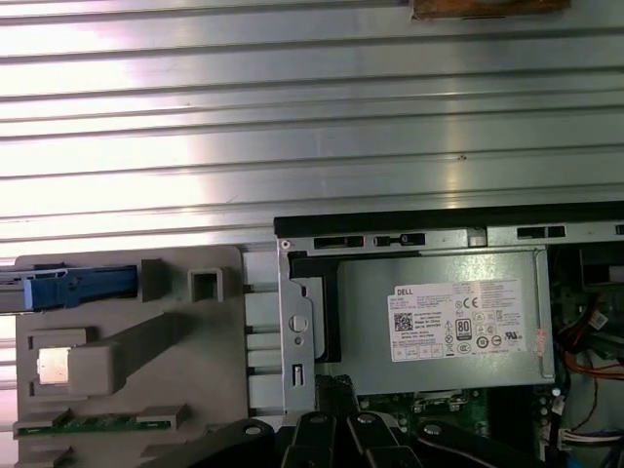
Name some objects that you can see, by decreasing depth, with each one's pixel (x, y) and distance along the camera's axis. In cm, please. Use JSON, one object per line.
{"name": "green RAM module", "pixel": [69, 424], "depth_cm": 34.4}
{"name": "blue plastic part", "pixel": [65, 288], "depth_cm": 23.5}

